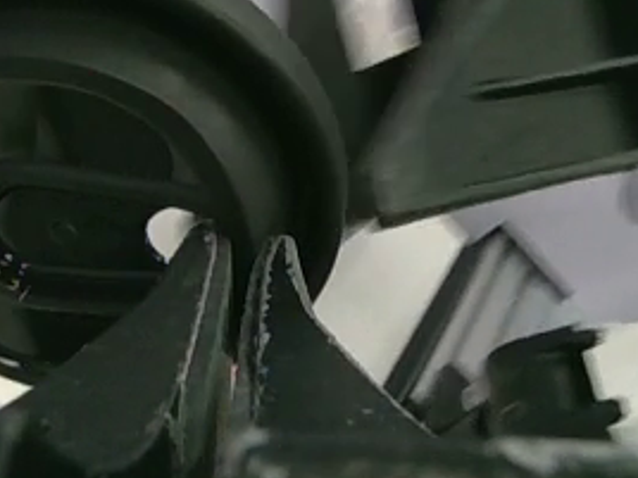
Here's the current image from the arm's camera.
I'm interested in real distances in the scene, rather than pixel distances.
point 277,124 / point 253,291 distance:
4 centimetres
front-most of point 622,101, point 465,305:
Point 622,101
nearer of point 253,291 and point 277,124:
Point 253,291
